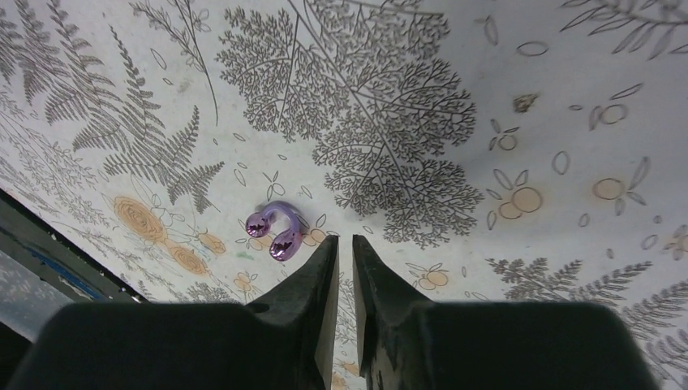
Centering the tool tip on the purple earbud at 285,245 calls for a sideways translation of 1.2 in left.
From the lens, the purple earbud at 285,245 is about 6.9 in away.
